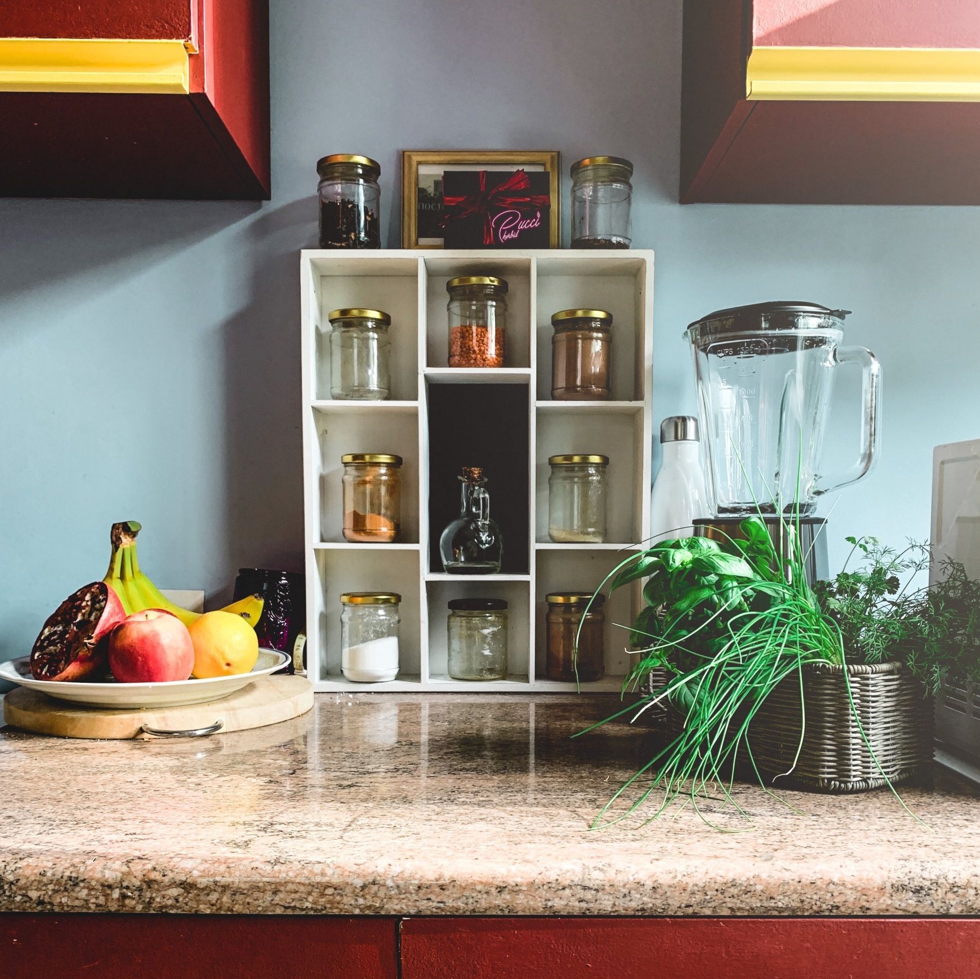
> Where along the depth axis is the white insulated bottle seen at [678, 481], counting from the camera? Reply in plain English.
121.0 cm.
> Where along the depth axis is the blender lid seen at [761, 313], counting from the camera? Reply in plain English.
110.0 cm from the camera.
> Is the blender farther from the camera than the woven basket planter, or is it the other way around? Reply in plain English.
It would be the blender.
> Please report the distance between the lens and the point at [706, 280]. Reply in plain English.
That's 129.3 cm.
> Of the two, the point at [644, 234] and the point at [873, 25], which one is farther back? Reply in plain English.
That's the point at [644, 234].
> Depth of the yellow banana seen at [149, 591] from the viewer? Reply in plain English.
That's 118.2 cm.
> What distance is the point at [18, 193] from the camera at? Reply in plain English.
128.1 cm or so.
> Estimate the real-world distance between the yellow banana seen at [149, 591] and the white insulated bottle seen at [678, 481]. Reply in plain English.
53.7 cm or so.
